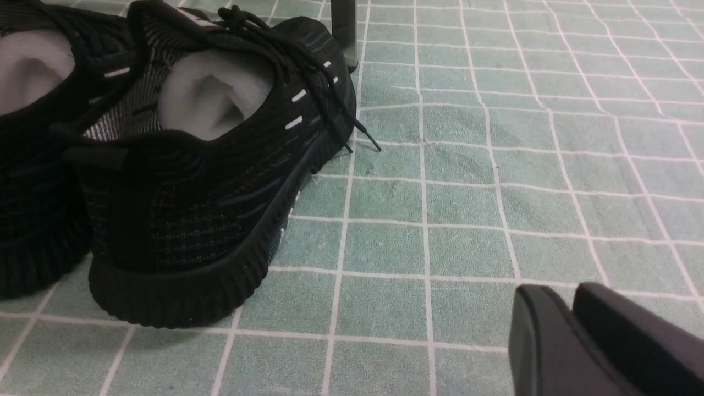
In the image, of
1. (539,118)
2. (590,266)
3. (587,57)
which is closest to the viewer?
(590,266)

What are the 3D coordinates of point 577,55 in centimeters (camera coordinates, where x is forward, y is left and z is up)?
(44.8, -19.2, 13.5)

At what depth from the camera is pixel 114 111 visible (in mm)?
241

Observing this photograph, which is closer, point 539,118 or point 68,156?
point 68,156

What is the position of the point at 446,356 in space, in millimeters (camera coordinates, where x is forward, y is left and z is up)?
(235, -40, -70)

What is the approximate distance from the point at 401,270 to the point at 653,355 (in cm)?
19.3

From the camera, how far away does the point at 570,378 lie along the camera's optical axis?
75mm

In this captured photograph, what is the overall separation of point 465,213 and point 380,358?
0.111m

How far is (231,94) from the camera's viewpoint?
27.1 cm

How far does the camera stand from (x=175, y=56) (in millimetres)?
262

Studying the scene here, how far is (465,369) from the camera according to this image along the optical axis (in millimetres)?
230

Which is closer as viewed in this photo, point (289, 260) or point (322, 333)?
point (322, 333)

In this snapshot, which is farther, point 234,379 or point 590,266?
point 590,266

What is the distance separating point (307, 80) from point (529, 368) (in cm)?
23.5

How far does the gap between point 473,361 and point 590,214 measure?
13.2cm

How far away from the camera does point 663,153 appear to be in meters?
0.350

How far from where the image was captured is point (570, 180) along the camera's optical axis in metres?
0.327

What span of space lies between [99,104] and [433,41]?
309 millimetres

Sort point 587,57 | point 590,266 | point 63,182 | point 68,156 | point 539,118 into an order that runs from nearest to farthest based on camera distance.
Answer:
point 68,156, point 63,182, point 590,266, point 539,118, point 587,57

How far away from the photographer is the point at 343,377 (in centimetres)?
22.6

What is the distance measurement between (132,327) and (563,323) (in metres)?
0.213

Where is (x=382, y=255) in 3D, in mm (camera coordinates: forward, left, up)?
(277, -11, -27)

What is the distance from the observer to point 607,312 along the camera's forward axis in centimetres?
9.2
